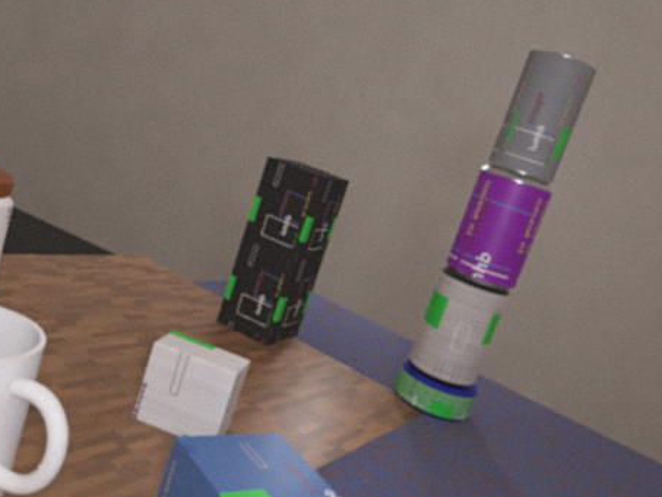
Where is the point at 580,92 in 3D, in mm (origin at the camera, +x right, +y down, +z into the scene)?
(236, -147, 656)

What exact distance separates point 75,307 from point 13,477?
33.4 cm

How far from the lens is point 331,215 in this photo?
766 mm

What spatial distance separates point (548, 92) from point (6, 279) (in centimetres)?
55.4

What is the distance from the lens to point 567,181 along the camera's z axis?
2.639 m

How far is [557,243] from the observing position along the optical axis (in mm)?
2663

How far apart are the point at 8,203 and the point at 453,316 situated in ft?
1.364

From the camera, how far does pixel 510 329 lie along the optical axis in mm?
2744

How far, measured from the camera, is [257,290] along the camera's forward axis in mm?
743

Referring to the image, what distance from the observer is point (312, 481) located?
414mm

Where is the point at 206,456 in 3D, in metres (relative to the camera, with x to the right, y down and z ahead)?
(-0.072, 0.122, 0.402)

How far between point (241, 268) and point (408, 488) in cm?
31.2

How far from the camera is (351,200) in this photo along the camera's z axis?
2966 millimetres

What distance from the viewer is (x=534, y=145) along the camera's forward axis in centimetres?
65.9

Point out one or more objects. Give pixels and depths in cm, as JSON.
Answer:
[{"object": "can", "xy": [456, 329], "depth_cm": 68.8}]
